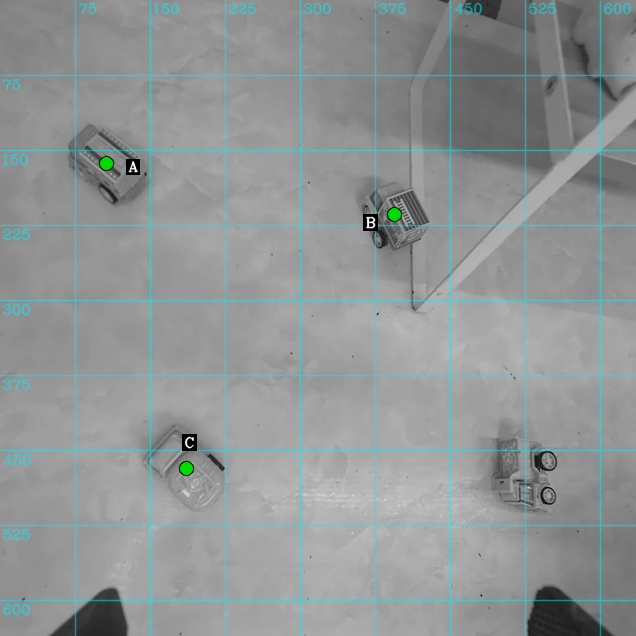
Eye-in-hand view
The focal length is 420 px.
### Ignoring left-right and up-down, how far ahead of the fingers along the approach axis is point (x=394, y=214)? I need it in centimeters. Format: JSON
{"estimate_cm": 25.5}

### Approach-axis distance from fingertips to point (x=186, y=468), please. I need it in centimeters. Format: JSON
{"estimate_cm": 12.0}

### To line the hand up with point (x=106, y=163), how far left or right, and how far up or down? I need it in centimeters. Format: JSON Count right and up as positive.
{"right_cm": -13.5, "up_cm": 7.6}

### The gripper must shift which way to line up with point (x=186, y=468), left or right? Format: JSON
{"estimate": "left"}

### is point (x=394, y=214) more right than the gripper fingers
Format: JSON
{"estimate": true}

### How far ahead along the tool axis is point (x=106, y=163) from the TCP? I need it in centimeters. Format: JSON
{"estimate_cm": 22.6}

